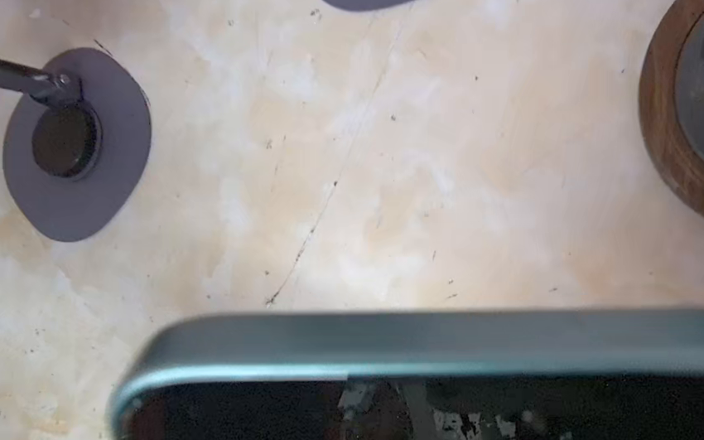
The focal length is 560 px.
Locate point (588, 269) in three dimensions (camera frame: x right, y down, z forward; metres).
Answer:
(0.087, 0.017, 0.190)

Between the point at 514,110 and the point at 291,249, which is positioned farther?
the point at 291,249

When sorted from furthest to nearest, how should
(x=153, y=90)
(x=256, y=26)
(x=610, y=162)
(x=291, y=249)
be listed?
1. (x=153, y=90)
2. (x=256, y=26)
3. (x=291, y=249)
4. (x=610, y=162)

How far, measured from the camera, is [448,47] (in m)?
0.225

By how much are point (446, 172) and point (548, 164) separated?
0.131 ft

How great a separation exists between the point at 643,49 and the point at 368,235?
124 mm

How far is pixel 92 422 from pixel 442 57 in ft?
0.721

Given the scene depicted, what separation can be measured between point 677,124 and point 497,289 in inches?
3.30

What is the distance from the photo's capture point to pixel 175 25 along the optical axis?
285mm

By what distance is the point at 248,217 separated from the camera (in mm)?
256

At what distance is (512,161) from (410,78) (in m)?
0.054

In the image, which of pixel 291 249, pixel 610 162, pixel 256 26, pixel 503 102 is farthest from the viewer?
pixel 256 26

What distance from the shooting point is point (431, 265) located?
0.710ft

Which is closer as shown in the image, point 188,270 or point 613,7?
point 613,7

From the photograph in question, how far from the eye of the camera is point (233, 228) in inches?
10.18

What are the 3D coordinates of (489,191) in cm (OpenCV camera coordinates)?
(5.4, -1.0, 21.0)

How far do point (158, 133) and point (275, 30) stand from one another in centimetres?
7.1

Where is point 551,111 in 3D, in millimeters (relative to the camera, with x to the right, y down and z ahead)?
(76, -39, 203)

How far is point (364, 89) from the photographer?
23.9 centimetres

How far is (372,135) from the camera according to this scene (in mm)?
235

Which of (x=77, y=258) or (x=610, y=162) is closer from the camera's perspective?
(x=610, y=162)

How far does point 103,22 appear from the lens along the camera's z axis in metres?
0.304

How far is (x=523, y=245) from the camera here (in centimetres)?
20.1
